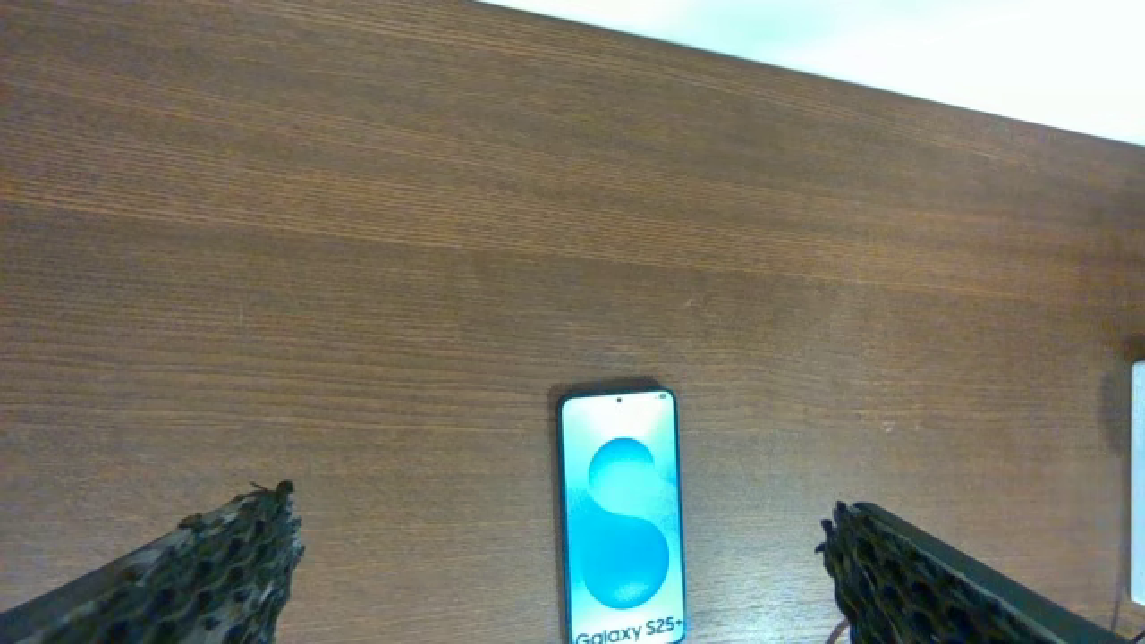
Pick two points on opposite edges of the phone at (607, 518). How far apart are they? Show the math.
Real size ≈ 7.3 cm
Endpoints: (564, 520), (680, 515)
Size in pixels = √((680 - 564)² + (520 - 515)²) = 116 px
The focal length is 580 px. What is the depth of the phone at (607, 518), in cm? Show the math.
Depth = focal length · real size / size in pixels = 580 · 7.3 / 116 = 36.5 cm
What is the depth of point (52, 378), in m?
0.277
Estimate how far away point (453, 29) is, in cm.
34.1
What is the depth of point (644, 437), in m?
0.354
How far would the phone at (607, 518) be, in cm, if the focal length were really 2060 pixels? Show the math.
Depth = focal length · real size / size in pixels = 2060 · 7.3 / 116 = 129.6 cm
